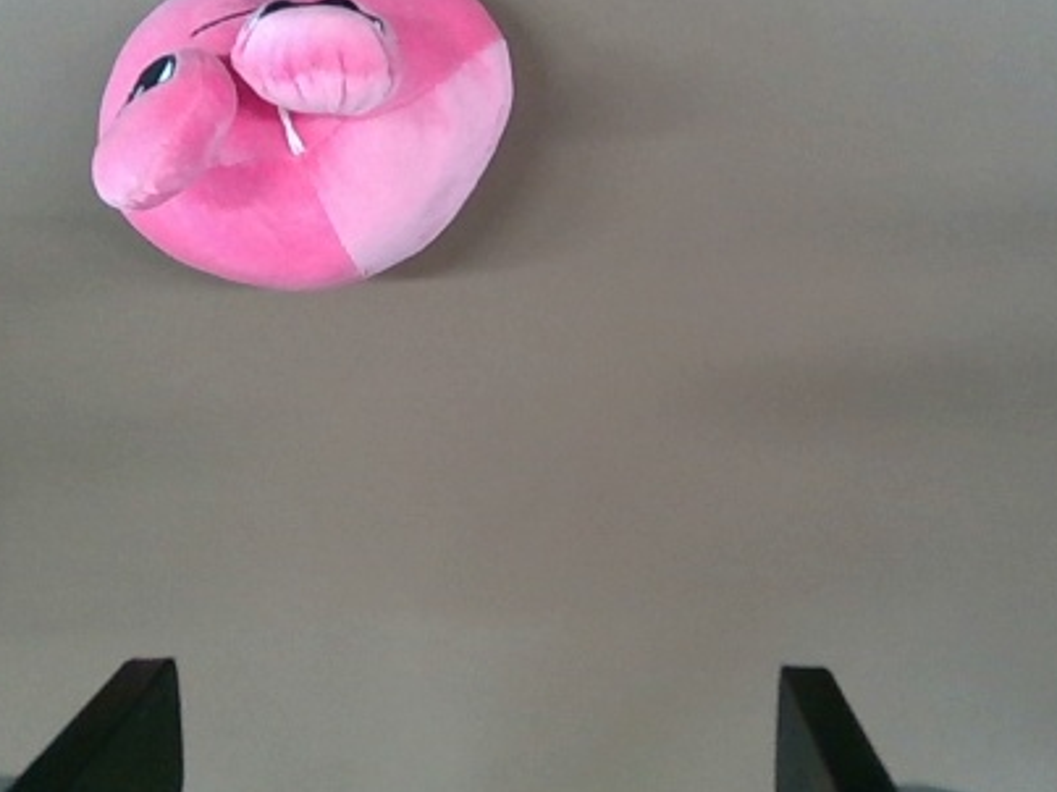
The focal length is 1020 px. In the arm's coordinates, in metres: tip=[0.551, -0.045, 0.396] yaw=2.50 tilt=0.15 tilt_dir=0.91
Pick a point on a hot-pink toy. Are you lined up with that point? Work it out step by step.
Hot-pink toy: at (308, 106)
Where the gripper would land: (530, 235)
Gap right in the image ≈ -0.070 m
Gap up in the image ≈ 0.080 m
Image right, in the arm's axes = (cos(yaw), sin(yaw)) = (cos(2.50), sin(2.50)) = (-0.801, 0.598)
Image up, in the arm's axes = (-sin(yaw), cos(yaw)) = (-0.598, -0.801)
Move = gap right × image right + gap up × image up = -0.070 × (-0.801, 0.598) + 0.080 × (-0.598, -0.801) = (0.008, -0.106) m
New position = tip + move = (0.551, -0.045) + (0.008, -0.106) = (0.559, -0.151) m
Distance to move = √(0.008² + (-0.106)²) = 0.106 m
Lined up (within 0.02 m)? 0.106 ≥ 0.02, so no
